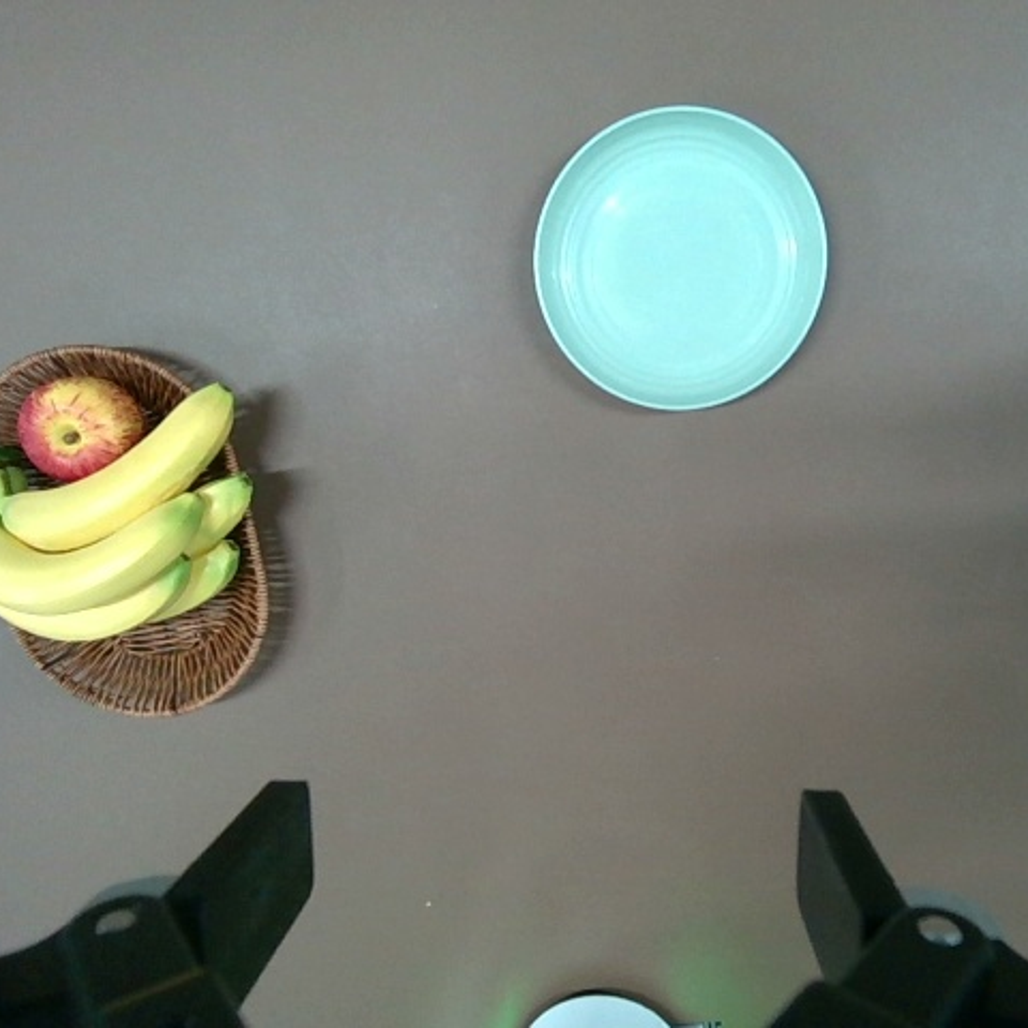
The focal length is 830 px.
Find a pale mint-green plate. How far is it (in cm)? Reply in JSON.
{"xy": [679, 255], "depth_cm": 57.9}
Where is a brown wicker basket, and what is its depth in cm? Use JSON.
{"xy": [150, 662], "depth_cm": 64.4}
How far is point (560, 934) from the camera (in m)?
0.70
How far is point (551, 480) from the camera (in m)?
0.62
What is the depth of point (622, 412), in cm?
60.7
